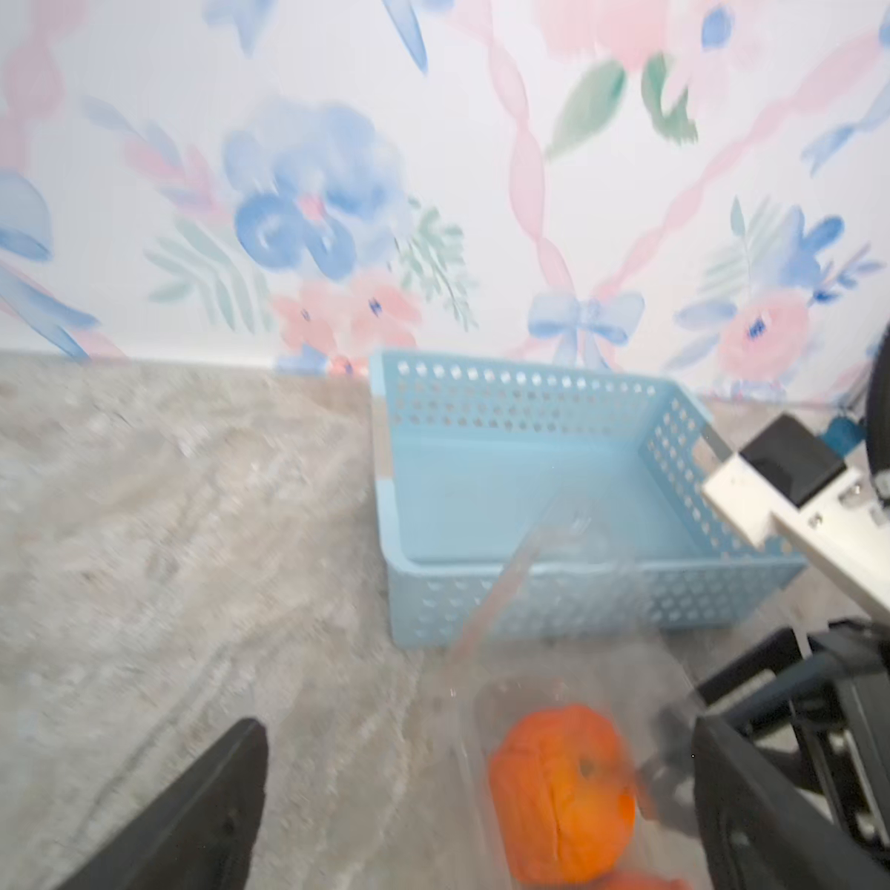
The left/right displacement of the light-blue basket at (495, 437) relative to the tool tip is 1.1 cm right.
The light-blue basket at (495, 437) appears at a camera distance of 47.4 cm.
